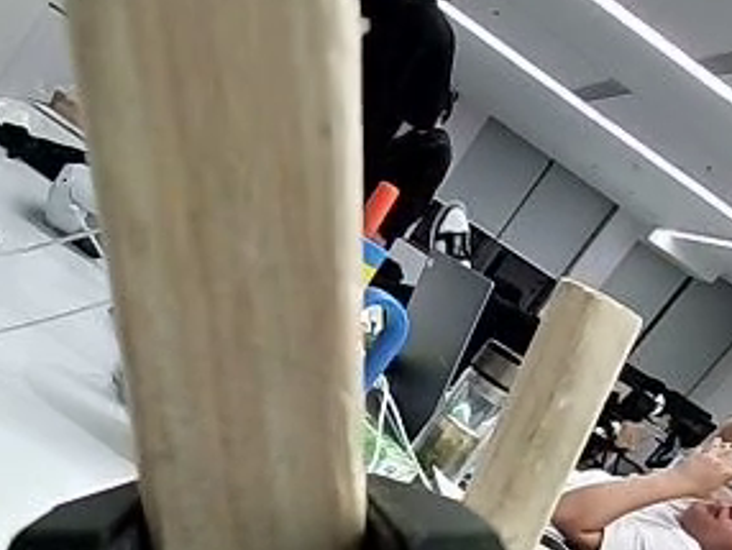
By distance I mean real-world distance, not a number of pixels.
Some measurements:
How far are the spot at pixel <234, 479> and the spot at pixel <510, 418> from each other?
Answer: about 16.2 cm
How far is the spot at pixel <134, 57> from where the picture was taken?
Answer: about 7.1 cm
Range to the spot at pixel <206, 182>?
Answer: about 7.3 cm
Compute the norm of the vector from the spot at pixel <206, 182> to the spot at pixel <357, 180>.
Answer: about 1.4 cm
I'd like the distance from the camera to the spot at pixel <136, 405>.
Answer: about 7.4 cm
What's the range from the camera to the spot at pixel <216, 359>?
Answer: about 7.4 cm
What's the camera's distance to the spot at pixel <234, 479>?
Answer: about 7.5 cm
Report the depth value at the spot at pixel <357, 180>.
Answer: about 7.7 cm
